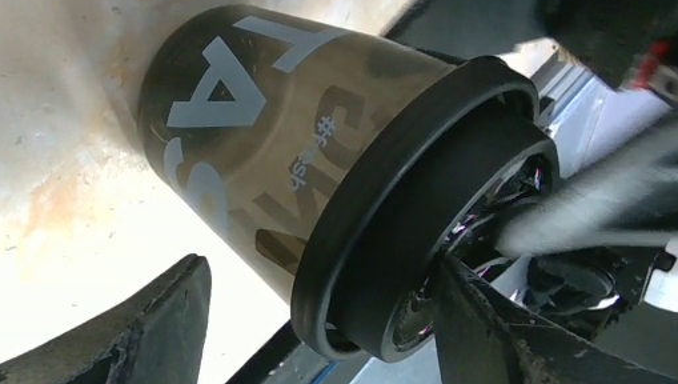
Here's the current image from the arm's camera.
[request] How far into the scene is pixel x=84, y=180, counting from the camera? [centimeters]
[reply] 17.9 centimeters
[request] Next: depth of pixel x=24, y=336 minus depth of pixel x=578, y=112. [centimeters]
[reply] -46.0 centimeters
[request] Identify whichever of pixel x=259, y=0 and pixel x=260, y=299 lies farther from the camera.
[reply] Pixel x=260, y=299
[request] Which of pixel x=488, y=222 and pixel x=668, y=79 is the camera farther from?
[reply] Pixel x=668, y=79
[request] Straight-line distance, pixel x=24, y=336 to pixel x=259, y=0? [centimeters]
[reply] 14.1 centimeters
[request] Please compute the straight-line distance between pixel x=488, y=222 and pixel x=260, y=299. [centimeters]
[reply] 18.5 centimeters
